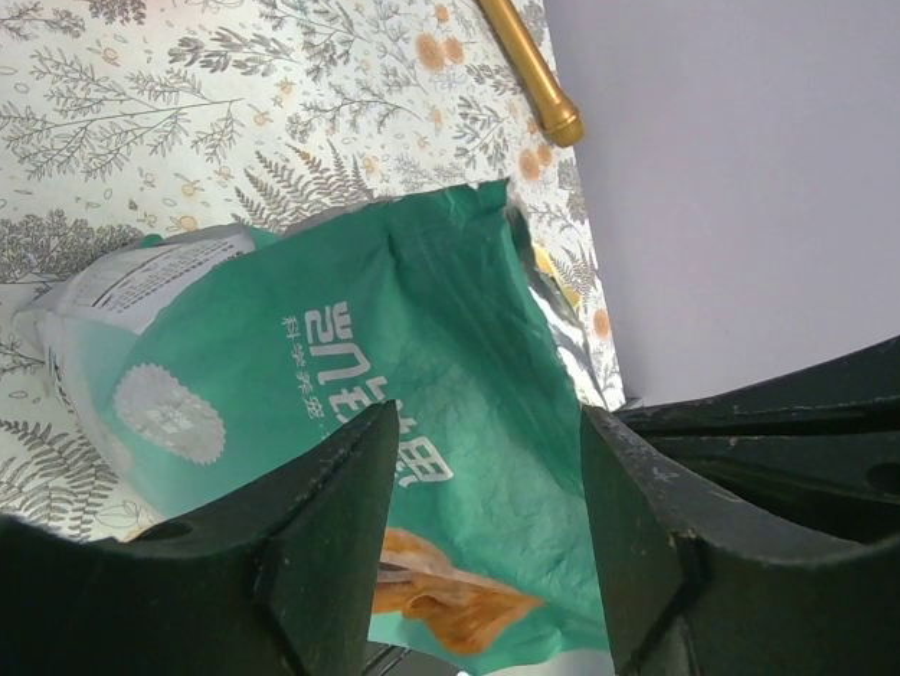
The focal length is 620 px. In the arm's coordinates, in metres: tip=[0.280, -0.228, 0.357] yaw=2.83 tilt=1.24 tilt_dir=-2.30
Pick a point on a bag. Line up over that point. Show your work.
Bag: at (350, 301)
Going straight down, the gripper lands at: (56, 429)
Offset right in the picture ≈ -0.016 m, ignoring height (the point only appears right of the landing spot because of the viewpoint)
Offset up in the picture ≈ 0.030 m
Picture right, in the arm's axes = (cos(yaw), sin(yaw)) = (cos(2.83), sin(2.83)) = (-0.952, 0.307)
Picture up, in the arm's axes = (-sin(yaw), cos(yaw)) = (-0.307, -0.952)
Move = offset right × picture right + offset up × picture up = -0.016 × (-0.952, 0.307) + 0.030 × (-0.307, -0.952) = (0.006, -0.033) m
Goal = tip + move = (0.280, -0.228) + (0.006, -0.033) = (0.286, -0.261) m
Distance to move = √(0.006² + (-0.033)²) = 0.034 m
Already lined up (within 0.02 m)? 0.034 ≥ 0.02, so no
